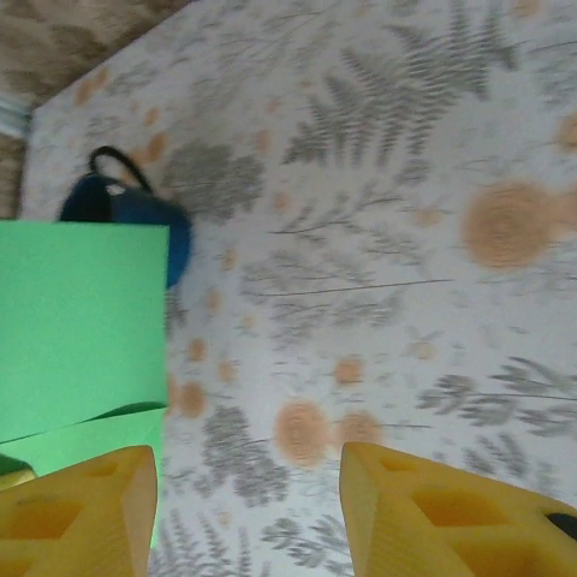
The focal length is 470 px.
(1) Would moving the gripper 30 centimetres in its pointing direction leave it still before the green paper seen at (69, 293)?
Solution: Nope
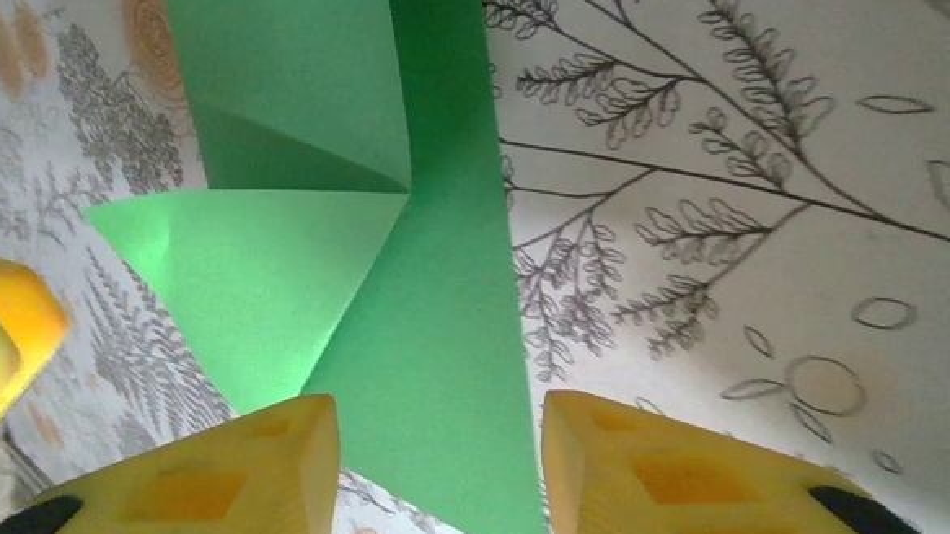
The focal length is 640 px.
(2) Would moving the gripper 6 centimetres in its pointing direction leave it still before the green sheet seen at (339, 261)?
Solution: Nope
